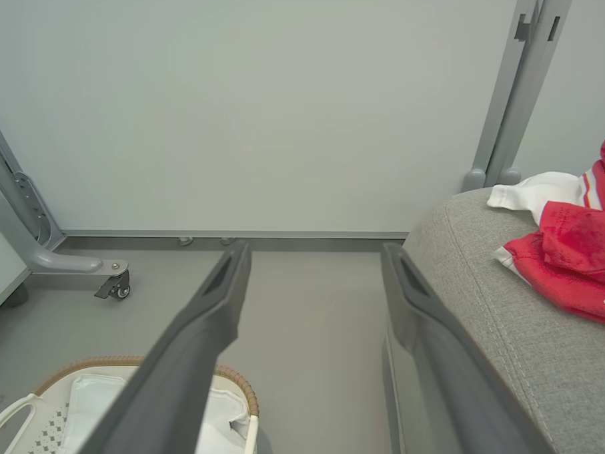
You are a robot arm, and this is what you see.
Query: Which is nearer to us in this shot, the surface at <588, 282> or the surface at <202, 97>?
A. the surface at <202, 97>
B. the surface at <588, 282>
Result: B.
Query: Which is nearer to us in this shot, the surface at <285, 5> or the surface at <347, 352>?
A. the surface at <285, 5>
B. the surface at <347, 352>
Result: A.
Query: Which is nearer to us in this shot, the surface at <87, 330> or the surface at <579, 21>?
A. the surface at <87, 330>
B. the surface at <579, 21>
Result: B.
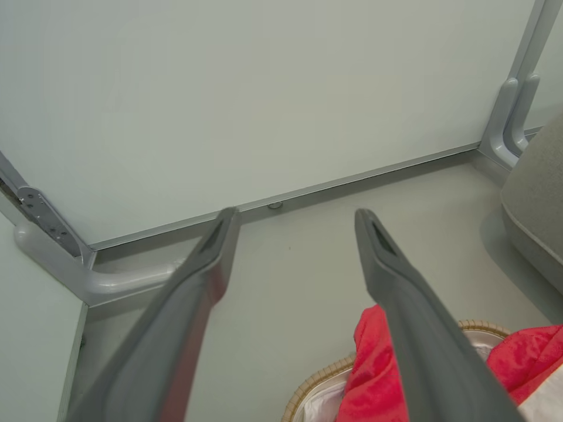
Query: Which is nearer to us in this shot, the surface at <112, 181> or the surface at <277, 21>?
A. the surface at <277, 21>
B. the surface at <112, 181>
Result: A.
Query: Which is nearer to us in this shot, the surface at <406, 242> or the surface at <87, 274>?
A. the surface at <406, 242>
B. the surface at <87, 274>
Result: B.
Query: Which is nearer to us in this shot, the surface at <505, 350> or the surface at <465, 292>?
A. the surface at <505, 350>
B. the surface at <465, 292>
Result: A.
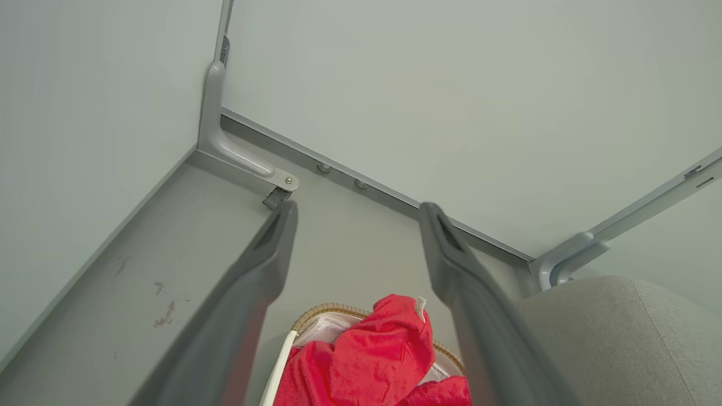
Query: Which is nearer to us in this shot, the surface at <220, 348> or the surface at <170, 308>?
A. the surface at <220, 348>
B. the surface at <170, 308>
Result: A.
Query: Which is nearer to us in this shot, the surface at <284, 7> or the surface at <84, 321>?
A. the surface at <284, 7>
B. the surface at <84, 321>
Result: B.
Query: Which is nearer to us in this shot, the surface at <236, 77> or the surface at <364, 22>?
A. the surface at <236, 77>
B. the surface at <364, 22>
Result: B.
